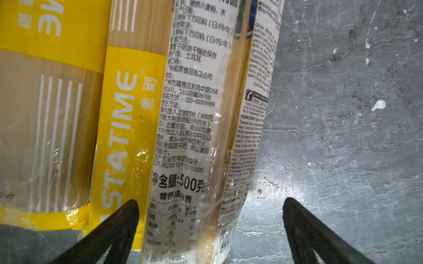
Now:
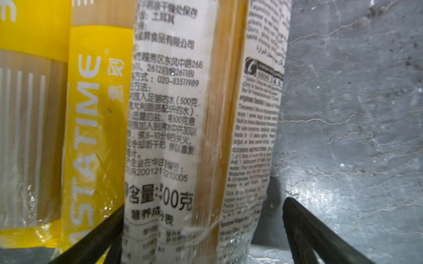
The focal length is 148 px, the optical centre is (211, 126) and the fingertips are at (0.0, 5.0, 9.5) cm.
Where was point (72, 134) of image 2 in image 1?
[107, 134]
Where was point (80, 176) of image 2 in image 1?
[113, 169]
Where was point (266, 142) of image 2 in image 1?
[254, 146]
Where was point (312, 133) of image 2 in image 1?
[290, 140]
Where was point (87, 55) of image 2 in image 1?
[125, 72]
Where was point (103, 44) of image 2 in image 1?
[140, 65]
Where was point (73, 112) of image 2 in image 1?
[109, 116]
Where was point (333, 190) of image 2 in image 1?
[302, 181]
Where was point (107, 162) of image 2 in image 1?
[136, 159]
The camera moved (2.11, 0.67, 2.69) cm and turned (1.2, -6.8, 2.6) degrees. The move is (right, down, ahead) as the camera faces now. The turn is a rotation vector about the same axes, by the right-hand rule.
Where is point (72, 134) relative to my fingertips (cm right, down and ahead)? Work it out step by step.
In image 1: (107, 134)
Lens distortion: small
Without the rotation = (107, 134) rotated by (-1.2, 6.8, -2.6) degrees = (132, 140)
Parallax in x = 132 - 72 = 60 px
Pixels from centre = 132 - 211 = -79 px
Depth = (focal length * move right - pixels from centre * move ahead) / parallax = (148 * 2.11 - (-79) * 2.69) / 60 = (312.28 - (-212.51)) / 60 = 524.79 / 60 = 8.7 cm
Right of the camera = (x - centre x) * depth / focal length = (72 - 211) * 8.7 / 148 = -8.2 cm
Down from the camera = (y - centre y) * depth / focal length = (134 - 126) * 8.7 / 148 = 0.5 cm
Offset = (right, down, depth) - fingertips = (-8.2, 0.5, 8.7) - (0.0, 5.0, 9.5) = (-8.2, -4.5, -0.8) cm
Between the fingers? no
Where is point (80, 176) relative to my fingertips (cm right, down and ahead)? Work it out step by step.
In image 1: (113, 169)
Lens distortion: small
Without the rotation = (113, 169) rotated by (-1.2, 6.8, -2.6) degrees = (138, 173)
Parallax in x = 138 - 80 = 58 px
Pixels from centre = 138 - 211 = -73 px
Depth = (focal length * move right - pixels from centre * move ahead) / parallax = (148 * 2.11 - (-73) * 2.69) / 58 = (312.28 - (-196.37)) / 58 = 508.65 / 58 = 8.8 cm
Right of the camera ~ -7.7 cm
Down from the camera ~ 2.8 cm
Offset = (right, down, depth) - fingertips = (-7.7, 2.8, 8.8) - (0.0, 5.0, 9.5) = (-7.7, -2.2, -0.7) cm
Between the fingers? no
